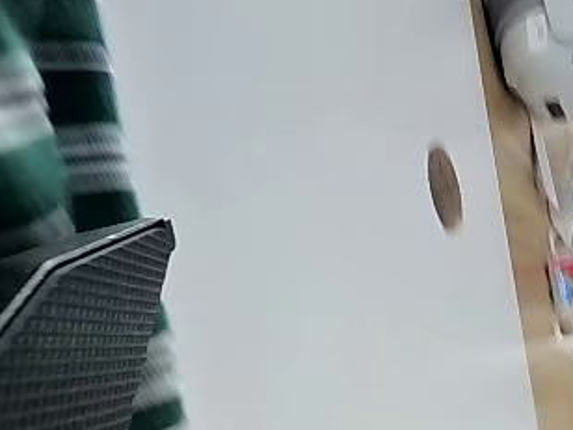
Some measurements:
From where this photo was taken, how far away is point (529, 103)? A rough figure will do. Write numbers in words. forty-eight centimetres
Estimate the camera's range to point (458, 155). A rough figure will do. Write numbers in words. thirty centimetres
Tell me if point (453, 226) is farther away than point (4, 268). yes
Could you estimate how far point (36, 276) is from the camera? A rough figure will do. Write numbers in words. seven centimetres
Is distance camera to point (119, 153) smaller than 8 centimetres? no
